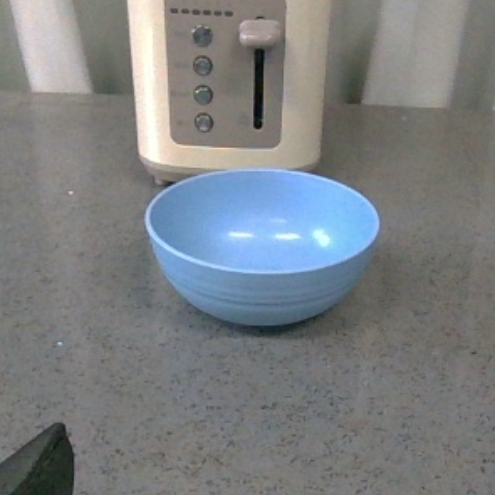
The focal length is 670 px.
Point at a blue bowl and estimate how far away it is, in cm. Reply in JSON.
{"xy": [259, 247], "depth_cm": 44.5}
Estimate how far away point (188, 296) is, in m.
0.366
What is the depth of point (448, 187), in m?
0.587
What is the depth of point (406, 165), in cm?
63.5
